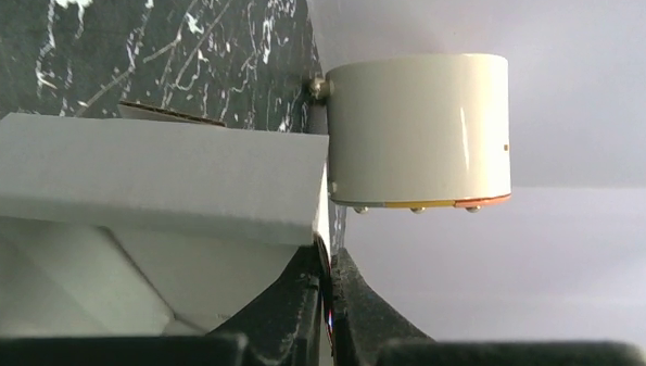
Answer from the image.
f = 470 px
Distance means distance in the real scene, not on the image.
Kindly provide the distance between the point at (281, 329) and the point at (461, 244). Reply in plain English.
The direct distance between the point at (281, 329) and the point at (461, 244) works out to 85.7 cm.

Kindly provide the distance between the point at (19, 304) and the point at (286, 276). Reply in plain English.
The direct distance between the point at (19, 304) and the point at (286, 276) works out to 8.0 cm.

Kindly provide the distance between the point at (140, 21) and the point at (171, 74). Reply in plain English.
The direct distance between the point at (140, 21) and the point at (171, 74) works out to 3.4 cm.

